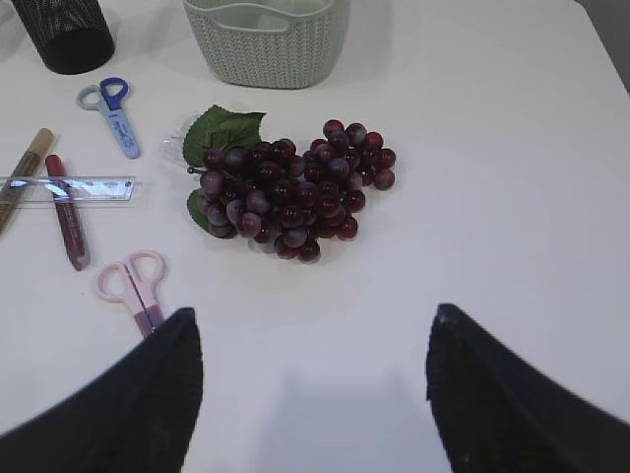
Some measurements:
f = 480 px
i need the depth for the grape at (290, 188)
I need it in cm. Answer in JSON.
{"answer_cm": 35.0}
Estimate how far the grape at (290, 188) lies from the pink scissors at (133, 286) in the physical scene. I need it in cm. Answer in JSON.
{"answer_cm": 14.3}
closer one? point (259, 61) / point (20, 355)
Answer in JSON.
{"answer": "point (20, 355)"}
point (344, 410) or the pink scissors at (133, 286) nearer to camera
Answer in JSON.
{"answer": "point (344, 410)"}
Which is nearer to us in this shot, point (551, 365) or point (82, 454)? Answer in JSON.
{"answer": "point (82, 454)"}
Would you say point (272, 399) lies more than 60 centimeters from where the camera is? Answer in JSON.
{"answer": false}
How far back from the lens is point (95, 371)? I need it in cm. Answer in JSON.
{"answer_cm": 33.6}
